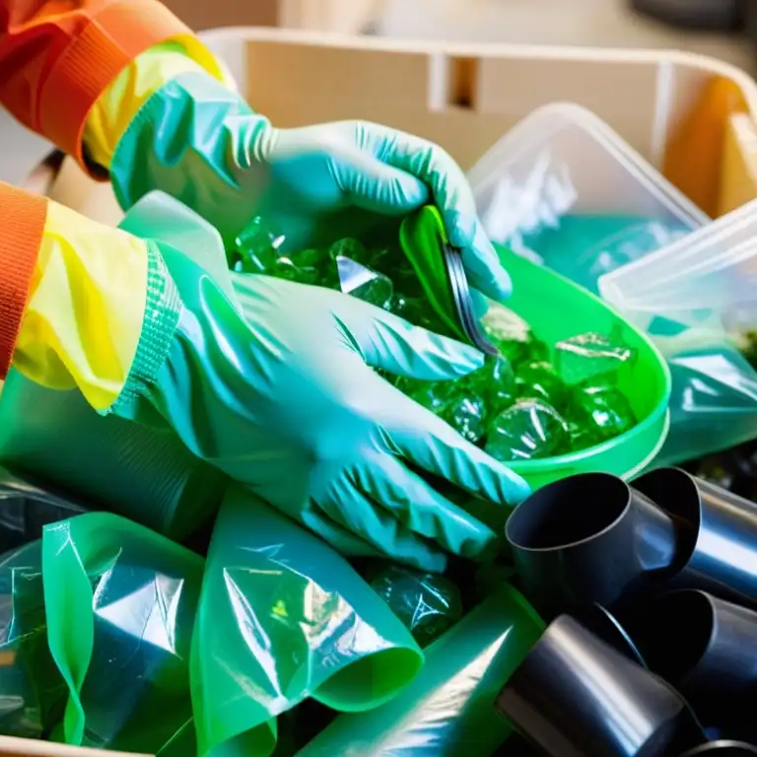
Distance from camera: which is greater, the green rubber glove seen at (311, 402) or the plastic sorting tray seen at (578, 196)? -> the plastic sorting tray
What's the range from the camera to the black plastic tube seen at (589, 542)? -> 70.8cm
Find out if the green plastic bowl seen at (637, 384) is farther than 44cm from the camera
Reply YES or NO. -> YES
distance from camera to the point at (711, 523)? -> 73.4cm
